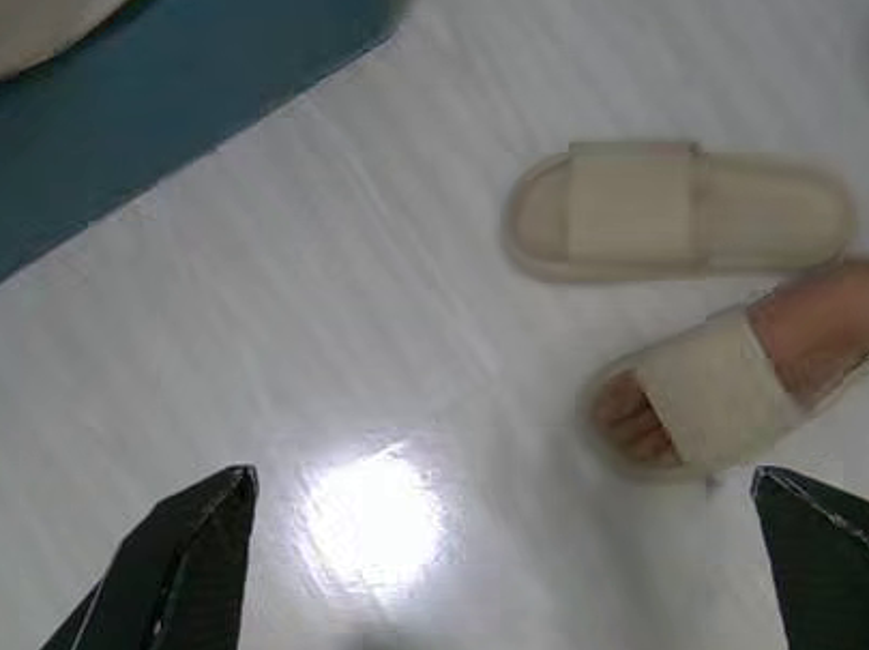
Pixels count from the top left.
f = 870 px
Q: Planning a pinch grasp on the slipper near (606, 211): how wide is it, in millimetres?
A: 99 millimeters.
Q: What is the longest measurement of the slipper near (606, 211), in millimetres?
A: 250 millimeters.
